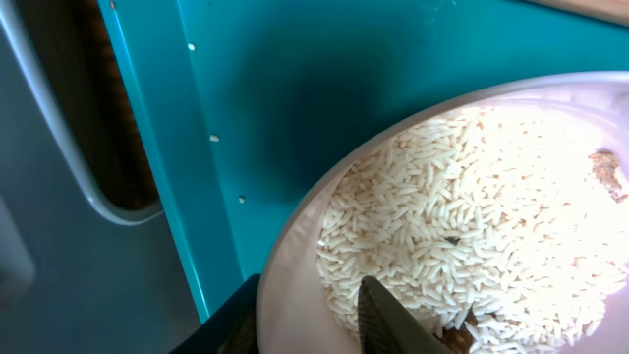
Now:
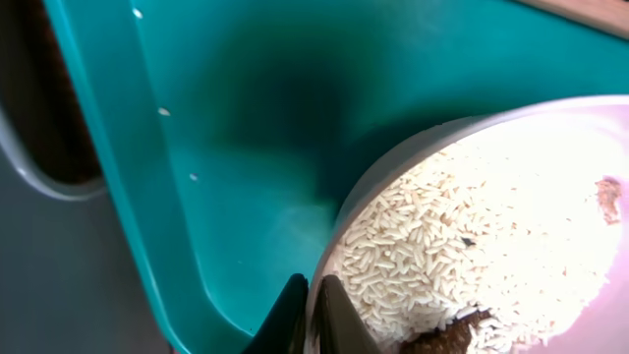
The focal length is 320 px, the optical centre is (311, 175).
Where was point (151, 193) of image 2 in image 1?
[203, 215]
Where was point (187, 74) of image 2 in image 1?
[237, 102]
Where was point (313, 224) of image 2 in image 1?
hidden
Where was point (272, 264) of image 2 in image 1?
hidden
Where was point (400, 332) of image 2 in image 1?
out of view
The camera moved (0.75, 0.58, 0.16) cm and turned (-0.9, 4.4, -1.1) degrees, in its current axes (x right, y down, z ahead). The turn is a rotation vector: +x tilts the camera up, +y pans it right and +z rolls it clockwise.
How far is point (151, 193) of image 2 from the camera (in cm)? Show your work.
Same point in image 1: (203, 215)
Lens distortion: small
With the camera's turn undone = (203, 215) rotated by (0.9, -4.4, 1.1) degrees = (174, 209)
Disparity in x = 174 − 151 = 23 px
Pixels from centre = 174 − 311 = -137 px
Depth = (focal length × move right − pixels from centre × move ahead) / disparity = (320 × 0.75 − (-137) × 0.16) / 23 = (240 − (-21.92)) / 23 = 261.92 / 23 = 11.4 cm
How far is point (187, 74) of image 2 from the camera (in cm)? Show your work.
Same point in image 1: (237, 102)
Lens distortion: small
With the camera's turn undone = (237, 102) rotated by (0.9, -4.4, 1.1) degrees = (212, 93)
Disparity in x = 212 − 187 = 25 px
Pixels from centre = 212 − 311 = -99 px
Depth = (focal length × move right − pixels from centre × move ahead) / disparity = (320 × 0.75 − (-99) × 0.16) / 25 = (240 − (-15.84)) / 25 = 255.84 / 25 = 10.2 cm
